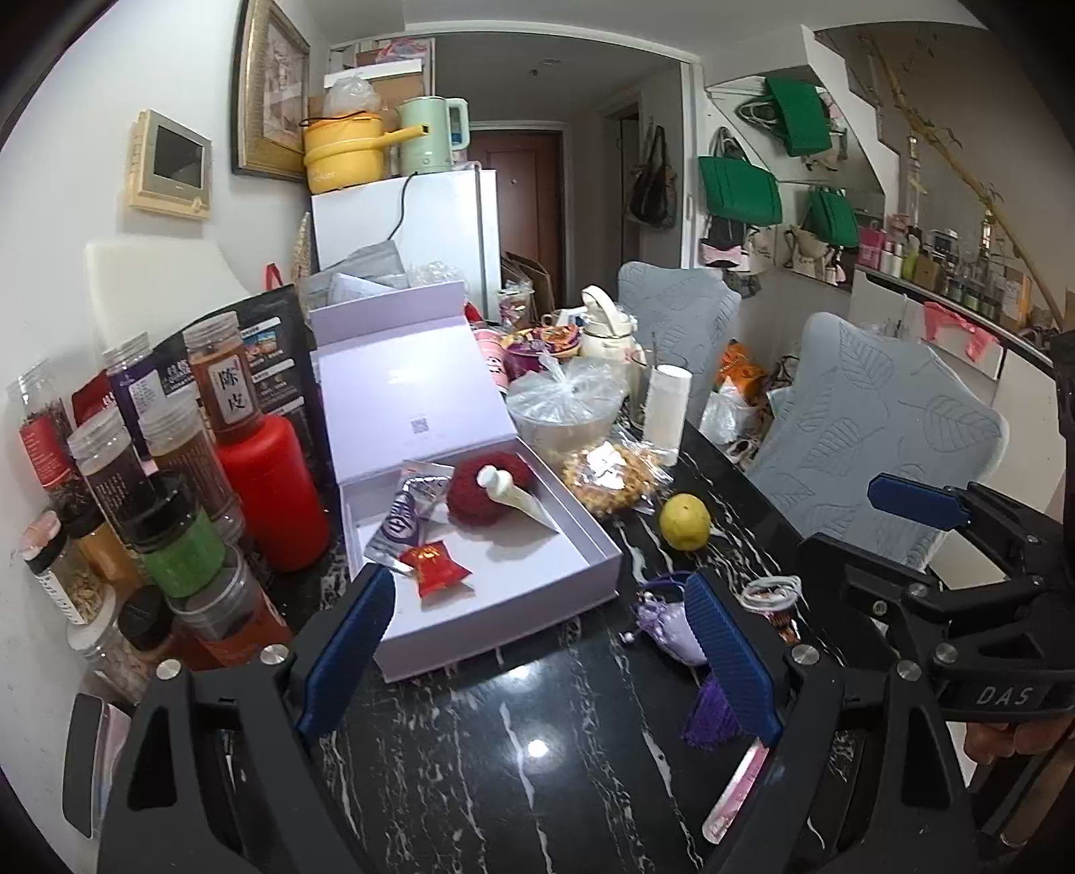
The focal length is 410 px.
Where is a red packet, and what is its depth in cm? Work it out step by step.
Position in the image: (435, 569)
Opposite edges: (423, 544), (446, 587)
Span in the image = sqrt((446 - 423)^2 + (587 - 544)^2) = 49 px
Real span ≈ 4.5 cm
Depth = focal length * real span / span in the image = 410 * 4.5 / 49 = 37.7 cm
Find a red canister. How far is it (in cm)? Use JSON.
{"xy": [267, 471], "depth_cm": 32.8}
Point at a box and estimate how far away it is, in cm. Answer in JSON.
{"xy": [408, 386], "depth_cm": 50.2}
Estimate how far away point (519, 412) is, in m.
0.49
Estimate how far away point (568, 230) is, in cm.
348.4
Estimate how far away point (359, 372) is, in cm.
50.0
